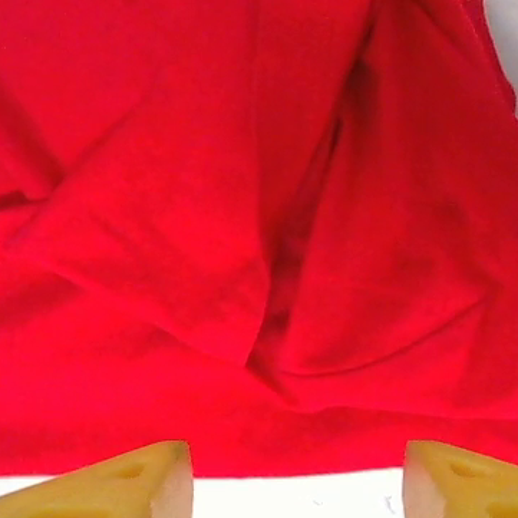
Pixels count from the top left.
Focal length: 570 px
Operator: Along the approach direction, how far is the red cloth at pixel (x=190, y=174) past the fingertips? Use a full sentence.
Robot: Moving straight along its axis, the tool tip reaches the level of the red cloth at pixel (x=190, y=174) after 0.125 m.
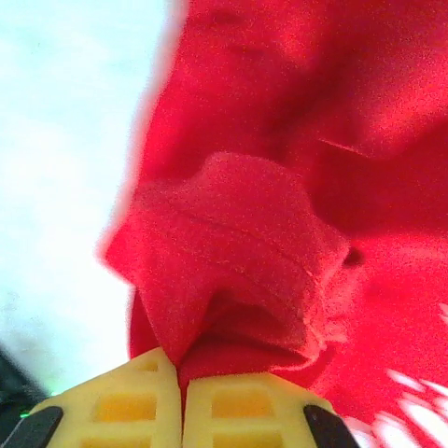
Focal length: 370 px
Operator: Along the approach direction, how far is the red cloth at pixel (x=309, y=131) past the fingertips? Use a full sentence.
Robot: Moving straight along its axis, the tool tip reaches the level of the red cloth at pixel (x=309, y=131) after 0.083 m.
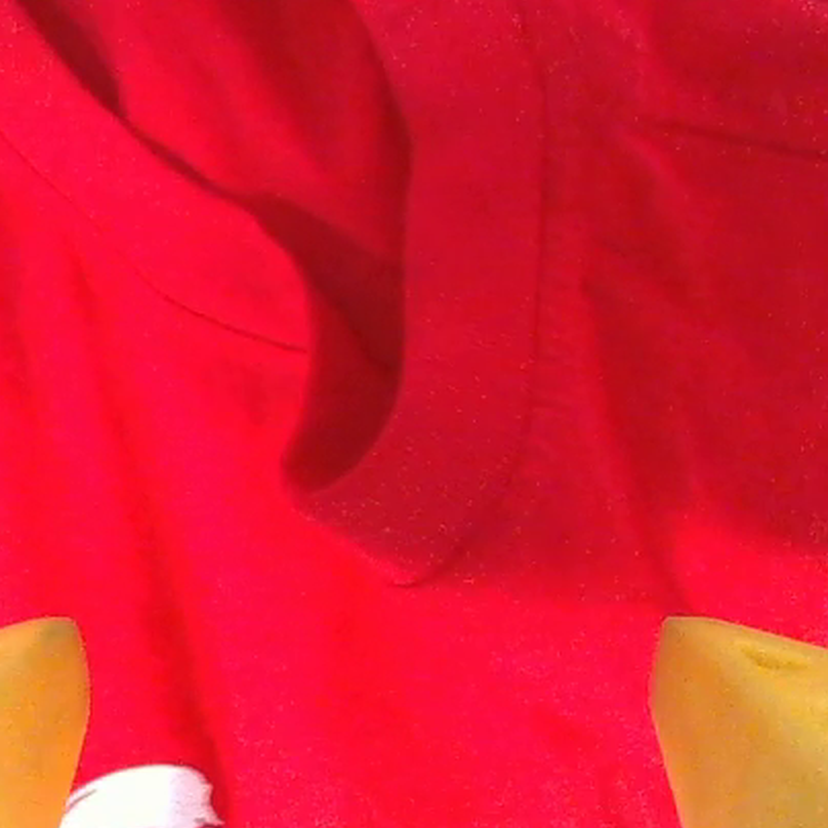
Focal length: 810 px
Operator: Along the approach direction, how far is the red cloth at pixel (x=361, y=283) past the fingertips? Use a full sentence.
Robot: Moving straight along its axis, the tool tip reaches the level of the red cloth at pixel (x=361, y=283) after 0.058 m.
